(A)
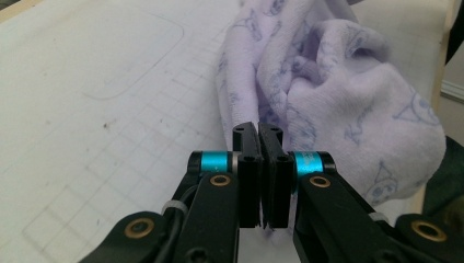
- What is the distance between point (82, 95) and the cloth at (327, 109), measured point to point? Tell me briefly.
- Best guess: 23.7 cm.
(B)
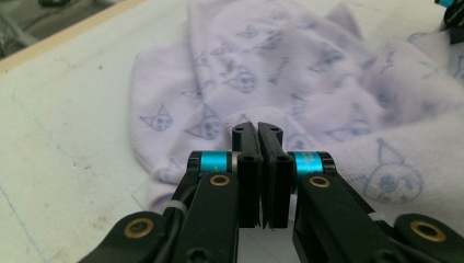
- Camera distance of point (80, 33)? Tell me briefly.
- Depth: 34.6 cm.
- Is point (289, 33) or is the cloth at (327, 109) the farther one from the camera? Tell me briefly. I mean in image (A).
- Point (289, 33) is deeper.
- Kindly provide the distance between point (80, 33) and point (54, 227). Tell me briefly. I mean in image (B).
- It's about 28.5 cm.
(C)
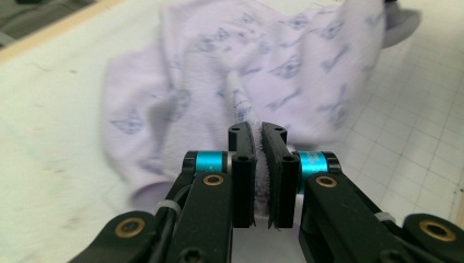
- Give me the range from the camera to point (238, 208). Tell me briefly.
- Its depth is about 8.3 cm.
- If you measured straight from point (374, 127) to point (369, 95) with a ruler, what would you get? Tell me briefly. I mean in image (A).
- Roughly 1.8 cm in a straight line.
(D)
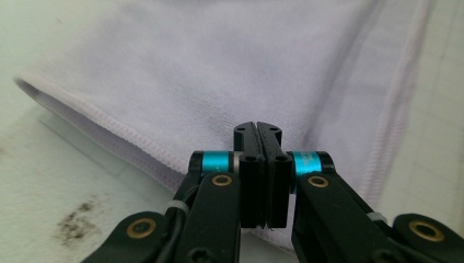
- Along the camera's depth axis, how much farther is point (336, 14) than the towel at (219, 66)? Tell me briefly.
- Point (336, 14) is farther by 2.8 cm.
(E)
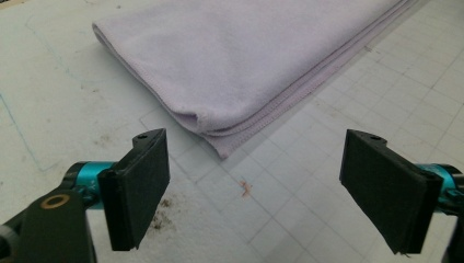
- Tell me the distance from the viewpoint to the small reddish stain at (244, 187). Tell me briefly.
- It's 15.0 cm away.
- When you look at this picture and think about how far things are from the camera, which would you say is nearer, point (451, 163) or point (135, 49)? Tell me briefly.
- Looks like point (451, 163).
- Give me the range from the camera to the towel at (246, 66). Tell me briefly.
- It's 19.8 cm away.
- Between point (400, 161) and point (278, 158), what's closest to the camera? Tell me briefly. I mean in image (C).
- point (278, 158)
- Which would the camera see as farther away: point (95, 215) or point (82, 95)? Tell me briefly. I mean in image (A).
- Point (82, 95), by depth.
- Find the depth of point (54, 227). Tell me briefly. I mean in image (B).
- Around 18.5 cm.
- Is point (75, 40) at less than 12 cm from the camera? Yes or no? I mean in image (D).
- No
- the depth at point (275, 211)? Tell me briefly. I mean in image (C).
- 8.4 cm or so.
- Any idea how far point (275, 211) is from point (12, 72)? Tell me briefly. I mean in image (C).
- It comes to 38.6 cm.
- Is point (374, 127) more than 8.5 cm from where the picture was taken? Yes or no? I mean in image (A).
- Yes
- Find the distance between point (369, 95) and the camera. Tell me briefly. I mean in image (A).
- It's 13.1 cm away.
